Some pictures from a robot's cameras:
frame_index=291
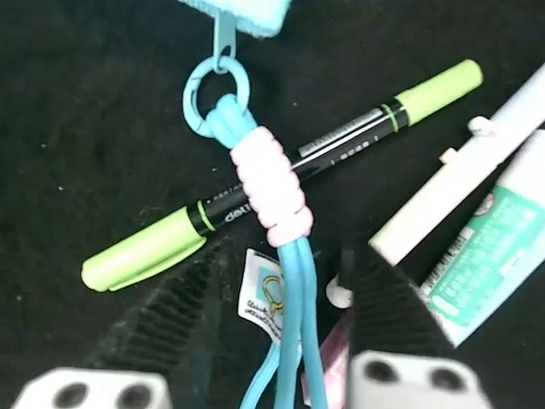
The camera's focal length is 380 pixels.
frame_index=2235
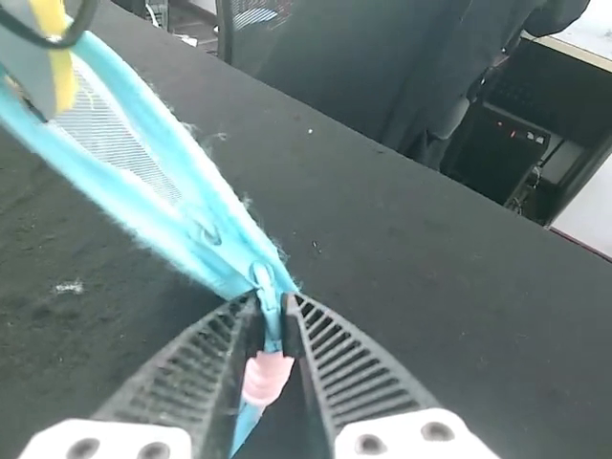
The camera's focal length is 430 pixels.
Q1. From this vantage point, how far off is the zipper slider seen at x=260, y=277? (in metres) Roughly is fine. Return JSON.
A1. {"answer_m": 0.14}

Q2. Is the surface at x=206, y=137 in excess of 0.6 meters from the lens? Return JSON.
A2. {"answer": false}

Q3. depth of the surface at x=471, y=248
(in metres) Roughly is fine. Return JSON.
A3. {"answer_m": 0.39}

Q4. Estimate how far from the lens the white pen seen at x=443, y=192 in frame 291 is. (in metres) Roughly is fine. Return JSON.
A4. {"answer_m": 0.13}

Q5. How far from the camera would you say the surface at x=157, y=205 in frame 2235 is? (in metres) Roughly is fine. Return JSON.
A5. {"answer_m": 0.15}

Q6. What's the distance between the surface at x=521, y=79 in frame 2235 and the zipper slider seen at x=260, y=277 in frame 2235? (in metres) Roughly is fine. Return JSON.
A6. {"answer_m": 1.45}

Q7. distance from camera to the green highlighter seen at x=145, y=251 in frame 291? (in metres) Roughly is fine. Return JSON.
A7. {"answer_m": 0.12}

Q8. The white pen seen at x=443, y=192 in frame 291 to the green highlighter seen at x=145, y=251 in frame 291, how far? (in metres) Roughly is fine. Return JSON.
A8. {"answer_m": 0.10}

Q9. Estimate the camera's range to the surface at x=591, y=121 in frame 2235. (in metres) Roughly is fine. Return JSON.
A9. {"answer_m": 1.32}

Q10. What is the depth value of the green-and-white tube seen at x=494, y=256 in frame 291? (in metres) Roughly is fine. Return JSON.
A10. {"answer_m": 0.13}

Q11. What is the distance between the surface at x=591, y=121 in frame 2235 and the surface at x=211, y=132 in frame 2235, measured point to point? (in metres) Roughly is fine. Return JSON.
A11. {"answer_m": 1.32}

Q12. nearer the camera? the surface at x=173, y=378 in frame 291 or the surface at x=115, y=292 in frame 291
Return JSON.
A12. {"answer": "surface at x=173, y=378 in frame 291"}

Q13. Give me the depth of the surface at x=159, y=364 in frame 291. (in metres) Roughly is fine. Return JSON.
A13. {"answer_m": 0.09}

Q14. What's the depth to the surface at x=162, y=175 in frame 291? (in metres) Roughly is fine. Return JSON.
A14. {"answer_m": 0.13}

